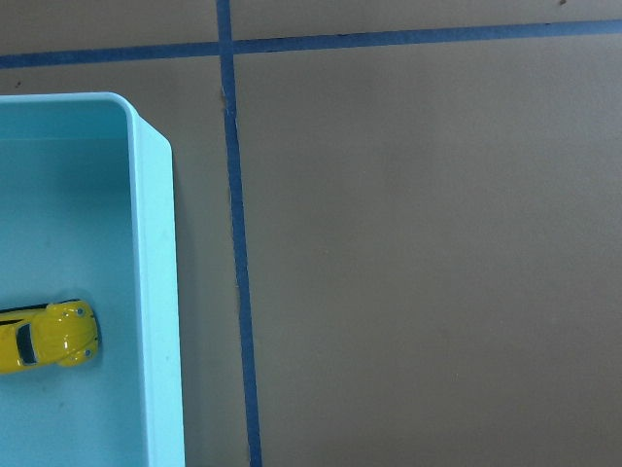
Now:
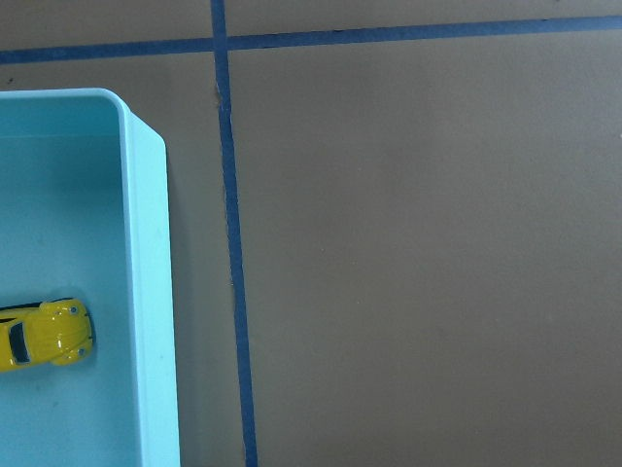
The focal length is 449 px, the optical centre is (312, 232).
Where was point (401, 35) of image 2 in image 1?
[406, 39]
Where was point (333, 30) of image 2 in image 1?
[338, 34]
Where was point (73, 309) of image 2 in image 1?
[80, 311]
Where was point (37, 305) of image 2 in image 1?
[44, 306]
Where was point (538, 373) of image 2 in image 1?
[542, 375]
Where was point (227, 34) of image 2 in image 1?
[233, 38]
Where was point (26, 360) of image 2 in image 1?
[33, 361]
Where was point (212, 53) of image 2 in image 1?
[218, 57]
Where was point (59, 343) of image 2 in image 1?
[66, 344]
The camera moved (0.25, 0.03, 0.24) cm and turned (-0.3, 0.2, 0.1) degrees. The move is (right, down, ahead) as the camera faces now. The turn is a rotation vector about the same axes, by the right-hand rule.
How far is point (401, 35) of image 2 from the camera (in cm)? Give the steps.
Same point in image 1: (406, 39)
Lens distortion: small
Corrected for the turn = (406, 39) rotated by (0.3, -0.2, -0.1) degrees = (404, 36)
Disparity in x = 404 - 401 = 3 px, too small to triangulate
Estimated depth ≈ 34.9 cm
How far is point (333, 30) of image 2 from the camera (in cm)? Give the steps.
Same point in image 1: (338, 34)
Lens distortion: small
Corrected for the turn = (338, 34) rotated by (0.3, -0.2, -0.1) degrees = (336, 31)
Disparity in x = 336 - 333 = 3 px, too small to triangulate
Estimated depth ≈ 34.7 cm
